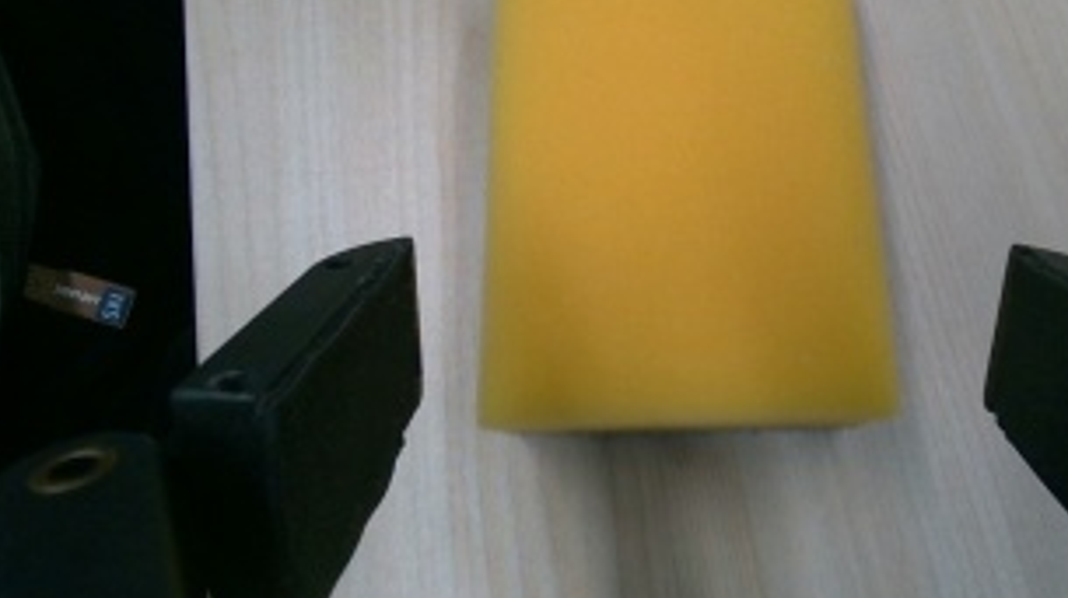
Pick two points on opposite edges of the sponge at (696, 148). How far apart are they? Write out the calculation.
True span ≈ 6.8 cm
Endpoints: (491, 148), (870, 148)
Span in pixels = 870 - 491 = 379 px
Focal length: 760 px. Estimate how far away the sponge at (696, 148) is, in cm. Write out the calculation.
Distance from the camera = focal length × true span / span in pixels = 760 × 6.8 / 379 = 13.6 cm
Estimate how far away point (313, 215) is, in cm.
16.8
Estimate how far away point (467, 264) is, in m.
0.165
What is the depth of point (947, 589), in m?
0.146
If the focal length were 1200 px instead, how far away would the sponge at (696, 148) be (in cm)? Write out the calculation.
Distance from the camera = focal length × true span / span in pixels = 1200 × 6.8 / 379 = 21.5 cm
